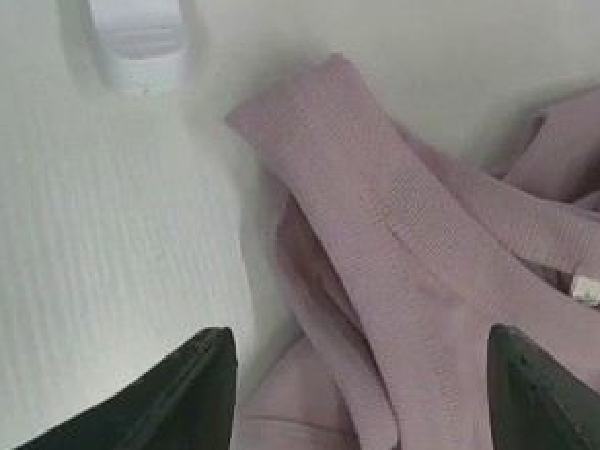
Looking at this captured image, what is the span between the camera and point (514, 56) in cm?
32.4

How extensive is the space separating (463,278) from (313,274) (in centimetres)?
5.3

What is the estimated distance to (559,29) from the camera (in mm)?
329

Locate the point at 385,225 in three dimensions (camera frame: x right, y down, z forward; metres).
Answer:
(0.030, 0.000, 0.276)

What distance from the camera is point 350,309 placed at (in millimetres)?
282

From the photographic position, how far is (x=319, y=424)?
0.279 meters

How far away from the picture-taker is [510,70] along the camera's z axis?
0.324 metres

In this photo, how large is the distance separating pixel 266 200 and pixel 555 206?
10.5cm

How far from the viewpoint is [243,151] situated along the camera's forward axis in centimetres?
29.6

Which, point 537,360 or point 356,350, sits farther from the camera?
point 356,350

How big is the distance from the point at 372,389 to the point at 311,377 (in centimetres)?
2.3

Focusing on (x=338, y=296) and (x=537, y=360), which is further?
(x=338, y=296)

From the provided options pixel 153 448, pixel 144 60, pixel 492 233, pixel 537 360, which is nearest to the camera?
pixel 153 448

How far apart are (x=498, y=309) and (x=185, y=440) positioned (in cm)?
19.6

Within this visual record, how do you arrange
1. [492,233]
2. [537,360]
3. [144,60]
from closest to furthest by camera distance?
[537,360] < [144,60] < [492,233]

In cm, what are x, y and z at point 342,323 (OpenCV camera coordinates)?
(1.5, 3.5, 28.1)

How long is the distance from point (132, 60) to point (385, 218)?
97mm

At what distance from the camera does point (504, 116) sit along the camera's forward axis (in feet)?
1.065

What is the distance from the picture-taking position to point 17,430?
11.04 inches

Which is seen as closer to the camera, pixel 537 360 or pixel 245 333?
pixel 537 360

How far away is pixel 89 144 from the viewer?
0.281 meters

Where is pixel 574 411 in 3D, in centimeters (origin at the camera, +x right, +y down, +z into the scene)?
(3.4, 2.3, 9.7)

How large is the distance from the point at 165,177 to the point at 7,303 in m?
0.068
